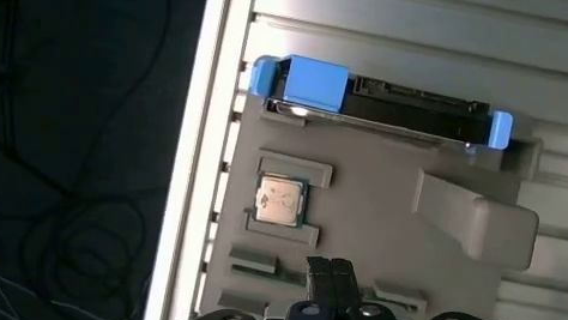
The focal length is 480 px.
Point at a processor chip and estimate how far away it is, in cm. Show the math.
Pixel: (281, 197)
Endpoints: (255, 196), (302, 205)
Apparent span = √((302 − 255)² + (205 − 196)²) = 48 px
Actual span ≈ 3.5 cm
Distance = focal length × actual span / apparent span = 480 × 3.5 / 48 = 35.0 cm
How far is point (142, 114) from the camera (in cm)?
121.5
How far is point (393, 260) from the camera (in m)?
0.36
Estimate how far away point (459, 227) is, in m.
0.24
